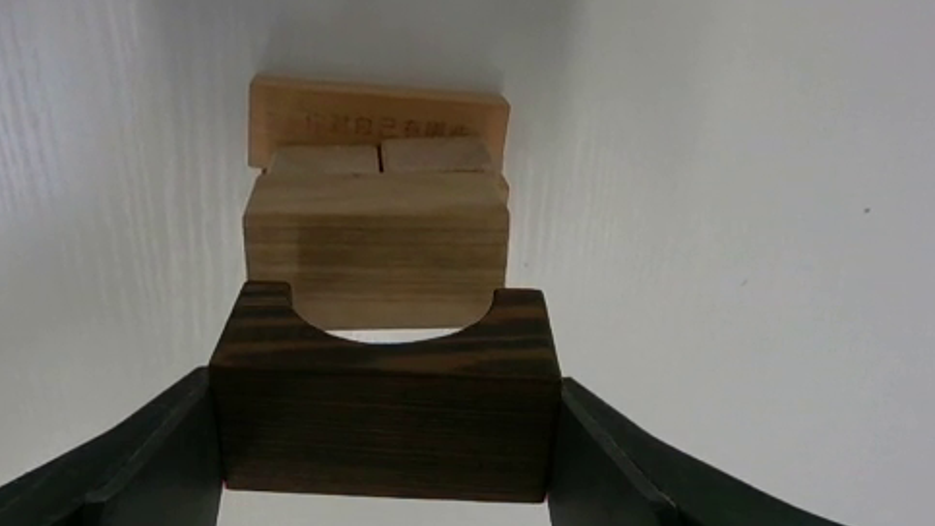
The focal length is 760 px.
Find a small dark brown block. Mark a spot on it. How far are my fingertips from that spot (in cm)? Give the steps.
Where the fingertips would meet: pixel (379, 394), depth ~ 14.9 cm
Small dark brown block: pixel (446, 418), depth ~ 13.2 cm
Forward = object depth - fingertip depth = 13.2 - 14.9 = -1.7 cm
Right of the fingertips ~ 1.2 cm
Down from the fingertips ~ 0.2 cm
Distance = sqrt(forward**2 + right**2 + down**2) = sqrt((-1.7)**2 + 1.2**2 + 0.2**2) = 2.1 cm
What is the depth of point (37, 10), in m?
0.21
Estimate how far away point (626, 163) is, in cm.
24.2
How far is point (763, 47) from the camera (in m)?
0.23
